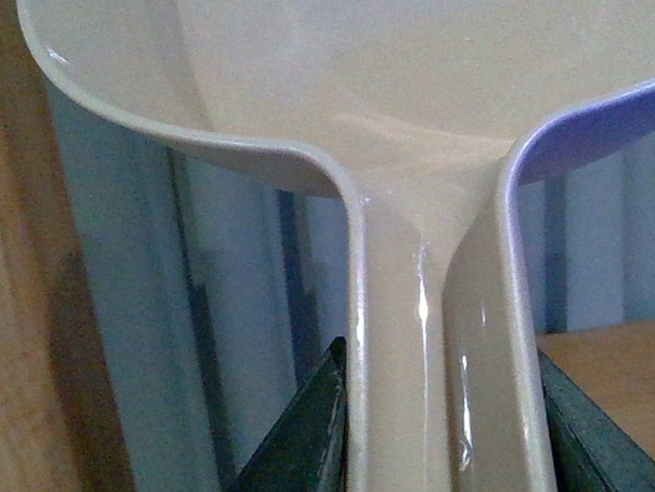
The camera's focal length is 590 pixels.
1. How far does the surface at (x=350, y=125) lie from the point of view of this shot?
7 in.
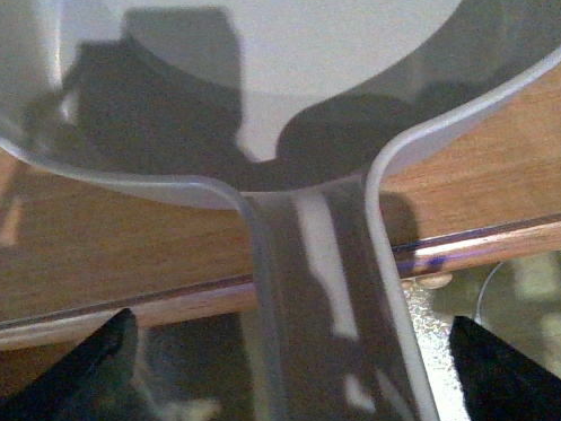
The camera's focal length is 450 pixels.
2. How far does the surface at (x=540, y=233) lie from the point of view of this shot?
6 in.
